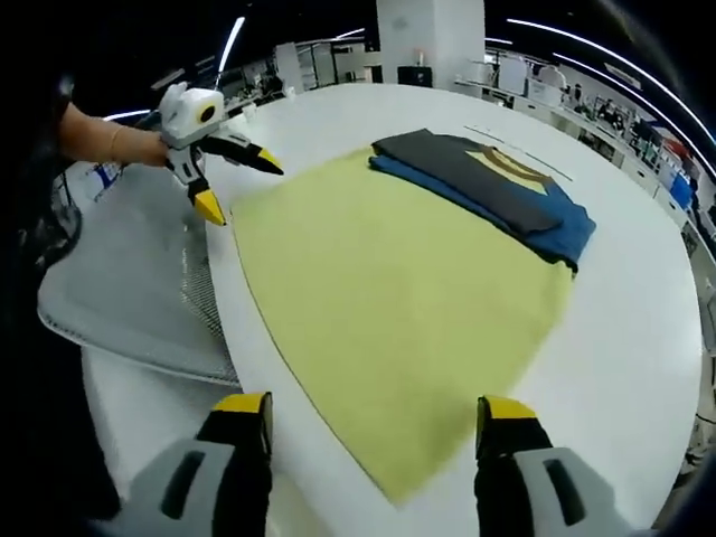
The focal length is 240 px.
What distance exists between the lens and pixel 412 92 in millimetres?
823

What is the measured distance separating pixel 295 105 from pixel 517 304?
3.803 feet

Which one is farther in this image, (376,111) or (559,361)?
(376,111)

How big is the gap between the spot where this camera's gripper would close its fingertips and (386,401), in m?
0.015

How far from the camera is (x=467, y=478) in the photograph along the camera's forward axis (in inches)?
3.76

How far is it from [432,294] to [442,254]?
0.044m

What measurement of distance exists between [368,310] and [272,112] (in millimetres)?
1129

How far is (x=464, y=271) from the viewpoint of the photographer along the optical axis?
18.4cm

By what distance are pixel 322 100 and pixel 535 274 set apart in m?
1.102

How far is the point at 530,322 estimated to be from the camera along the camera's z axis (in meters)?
0.151

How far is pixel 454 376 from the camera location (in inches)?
5.34

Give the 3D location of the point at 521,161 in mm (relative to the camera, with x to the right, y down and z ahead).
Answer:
(278, -228, 324)

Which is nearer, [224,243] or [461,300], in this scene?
[461,300]

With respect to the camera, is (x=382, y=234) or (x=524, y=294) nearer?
(x=524, y=294)

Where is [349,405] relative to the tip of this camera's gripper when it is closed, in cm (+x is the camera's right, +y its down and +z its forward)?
(-2.4, 1.7, 0.3)

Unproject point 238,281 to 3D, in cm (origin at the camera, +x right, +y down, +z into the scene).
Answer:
(-12.6, -0.4, 20.2)

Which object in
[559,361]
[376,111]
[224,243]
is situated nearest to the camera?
[559,361]

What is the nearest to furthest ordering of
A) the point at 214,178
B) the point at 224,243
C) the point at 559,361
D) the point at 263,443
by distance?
the point at 263,443, the point at 559,361, the point at 224,243, the point at 214,178

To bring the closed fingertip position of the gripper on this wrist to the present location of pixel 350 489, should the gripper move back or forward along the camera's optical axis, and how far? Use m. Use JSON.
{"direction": "back", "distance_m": 0.028}

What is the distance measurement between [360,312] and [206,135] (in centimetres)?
29.2

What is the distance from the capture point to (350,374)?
14.3cm

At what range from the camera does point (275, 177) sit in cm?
31.9

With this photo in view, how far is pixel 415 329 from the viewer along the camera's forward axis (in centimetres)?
15.8

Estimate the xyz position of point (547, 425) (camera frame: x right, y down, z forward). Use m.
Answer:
(0.119, 0.094, 0.104)

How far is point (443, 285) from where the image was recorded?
177 mm

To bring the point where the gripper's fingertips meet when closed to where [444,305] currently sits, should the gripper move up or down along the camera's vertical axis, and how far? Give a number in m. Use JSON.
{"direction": "up", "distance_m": 0.041}

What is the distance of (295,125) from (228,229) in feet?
1.516
